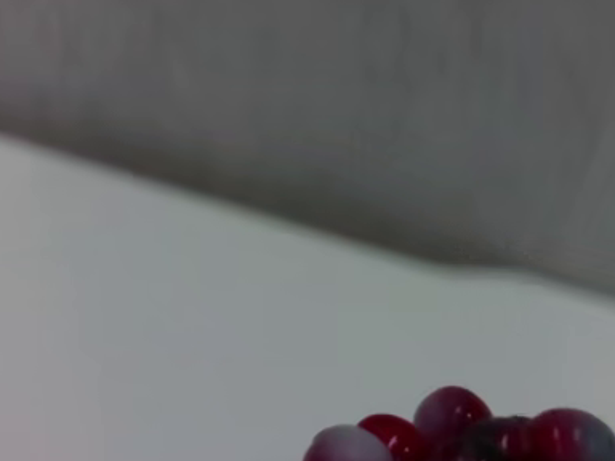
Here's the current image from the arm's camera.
Checking point column 372, row 336 against point column 506, row 236, the farther from the camera turns out to be point column 506, row 236.
Point column 585, row 58 sits 48.8 centimeters from the camera.
Weighing point column 72, row 125 against point column 610, row 114 for camera distance, the nearer is point column 610, row 114.
The estimated depth of point column 180, row 271 from the camera is 48.2 centimeters.
